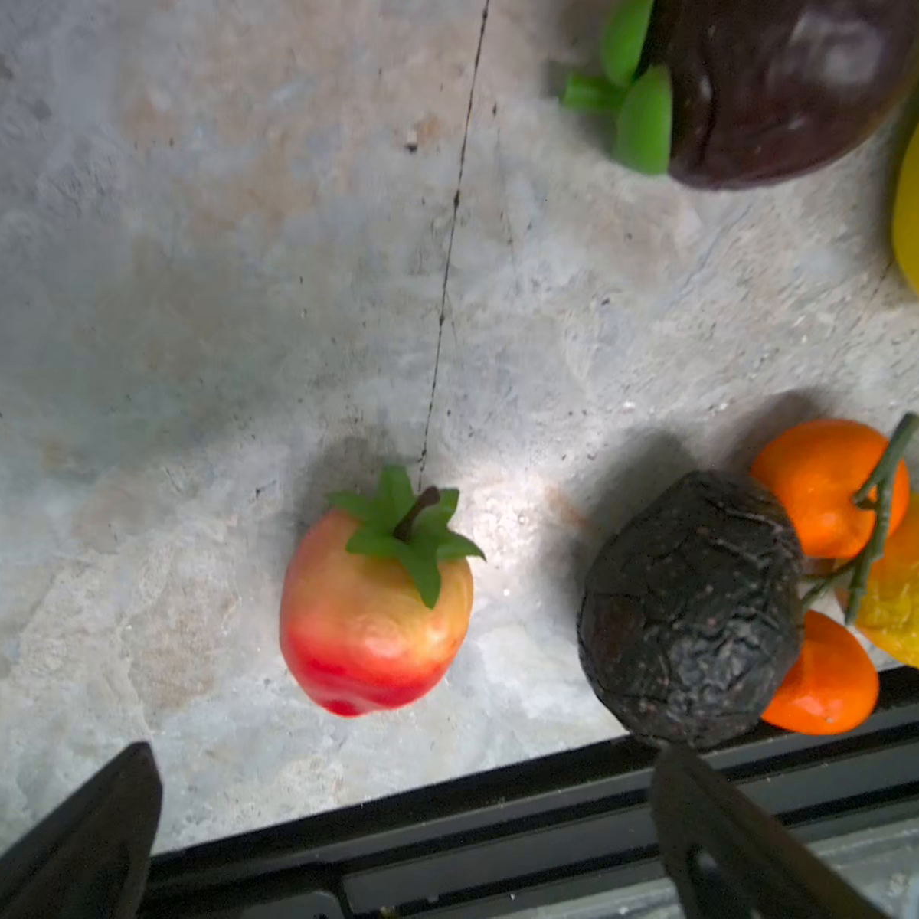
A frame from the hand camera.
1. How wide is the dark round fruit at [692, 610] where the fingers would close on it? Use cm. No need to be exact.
Roughly 7 cm.
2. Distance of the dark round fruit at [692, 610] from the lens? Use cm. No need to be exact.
Roughly 14 cm.
